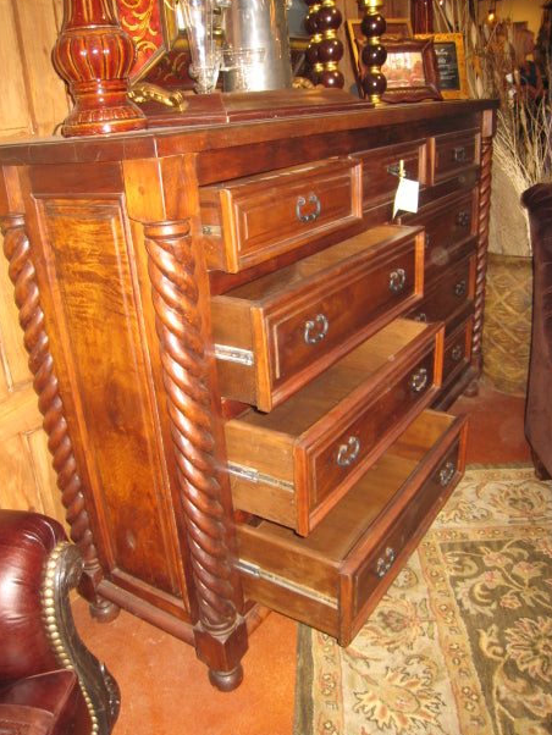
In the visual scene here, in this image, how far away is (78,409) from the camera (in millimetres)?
1392

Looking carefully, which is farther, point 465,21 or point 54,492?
point 465,21

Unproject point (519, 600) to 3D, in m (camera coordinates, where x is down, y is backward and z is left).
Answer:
(0.64, -1.66, -0.67)

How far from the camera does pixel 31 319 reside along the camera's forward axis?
1329mm

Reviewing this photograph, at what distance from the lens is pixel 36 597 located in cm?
100

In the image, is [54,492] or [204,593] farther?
[54,492]

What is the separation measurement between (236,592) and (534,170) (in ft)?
7.30

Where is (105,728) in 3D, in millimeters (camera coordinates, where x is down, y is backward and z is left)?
(738, -1224, 349)

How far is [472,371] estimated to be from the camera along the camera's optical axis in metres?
2.69

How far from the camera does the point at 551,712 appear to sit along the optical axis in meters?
1.35

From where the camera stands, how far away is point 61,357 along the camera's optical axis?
4.41 ft

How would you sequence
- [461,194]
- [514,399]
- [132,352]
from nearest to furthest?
1. [132,352]
2. [461,194]
3. [514,399]

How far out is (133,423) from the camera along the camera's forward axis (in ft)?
4.26

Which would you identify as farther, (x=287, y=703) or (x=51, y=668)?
(x=287, y=703)

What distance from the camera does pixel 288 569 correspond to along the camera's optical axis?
52.9 inches

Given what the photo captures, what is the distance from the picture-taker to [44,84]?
4.67 ft

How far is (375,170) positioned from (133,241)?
0.77m

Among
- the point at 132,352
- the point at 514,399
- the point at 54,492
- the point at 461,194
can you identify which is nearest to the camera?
the point at 132,352

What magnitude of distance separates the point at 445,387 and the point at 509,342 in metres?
0.55

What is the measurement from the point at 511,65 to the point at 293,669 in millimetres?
2554

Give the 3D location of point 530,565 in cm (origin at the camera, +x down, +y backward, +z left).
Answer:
(59, -178, -75)

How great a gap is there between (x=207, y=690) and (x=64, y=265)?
1050 millimetres

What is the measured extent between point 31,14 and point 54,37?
7cm
